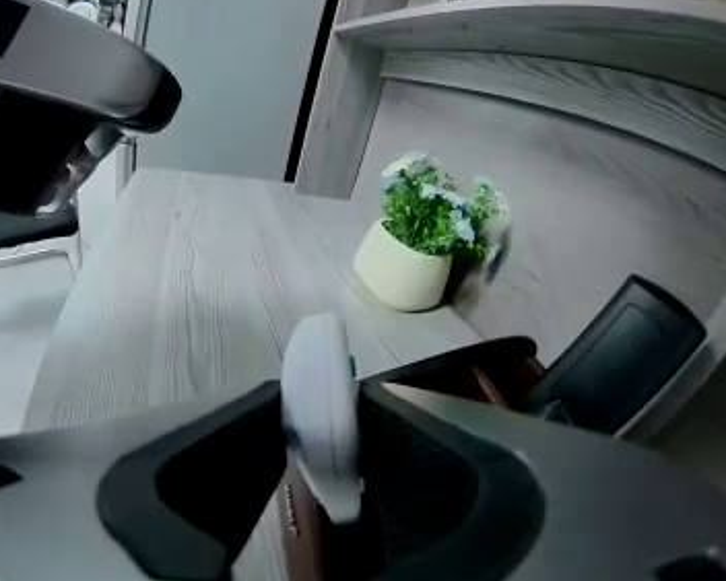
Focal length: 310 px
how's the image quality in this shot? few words A bit soft, with blurry edges
From this vantage point, how far off is the spot at pixel (318, 408) in centimetres? Round it. Answer in JSON. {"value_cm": 10}
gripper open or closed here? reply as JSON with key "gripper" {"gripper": "closed"}
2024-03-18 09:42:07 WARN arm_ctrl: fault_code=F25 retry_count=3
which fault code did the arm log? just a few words Fault code F25
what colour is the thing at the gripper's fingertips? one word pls White
For the spot at pixel (149, 9) and the spot at pixel (425, 413), which is farther from the camera? Answer in JSON. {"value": "spot at pixel (149, 9)"}
The spot at pixel (318, 470) or the spot at pixel (227, 40), farther from camera? Answer in JSON. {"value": "spot at pixel (227, 40)"}
